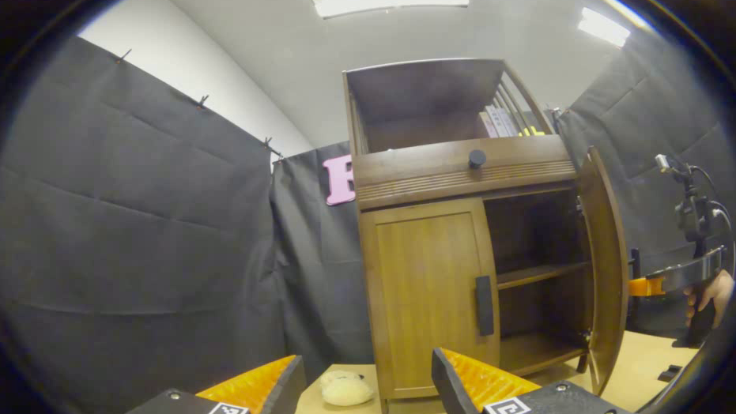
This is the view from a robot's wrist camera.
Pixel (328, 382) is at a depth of 58.5 cm.
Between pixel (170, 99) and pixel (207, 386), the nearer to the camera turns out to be pixel (207, 386).
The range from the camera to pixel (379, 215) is 60.5 cm.
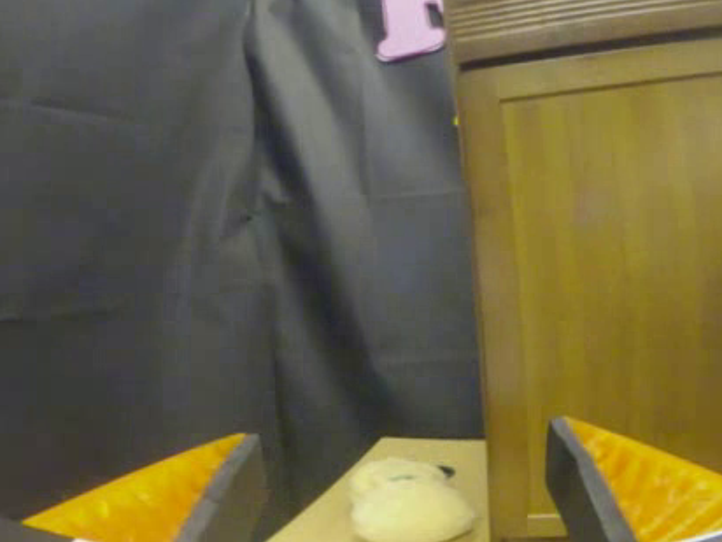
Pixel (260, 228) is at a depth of 131.7 cm.
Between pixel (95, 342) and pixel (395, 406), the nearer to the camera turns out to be pixel (95, 342).
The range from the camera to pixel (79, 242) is 88.5 cm.
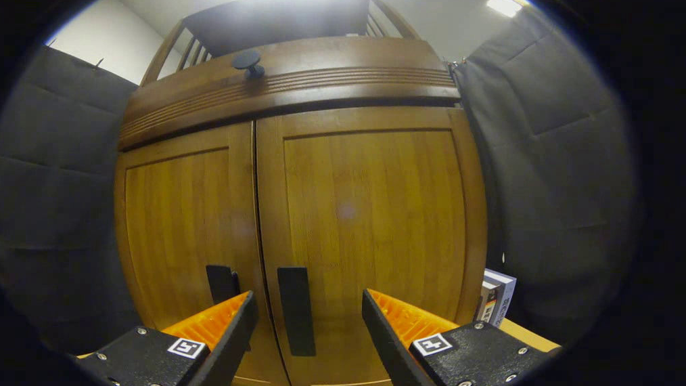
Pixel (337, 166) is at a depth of 23.7 cm.
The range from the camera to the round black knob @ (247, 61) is 20.8 cm.
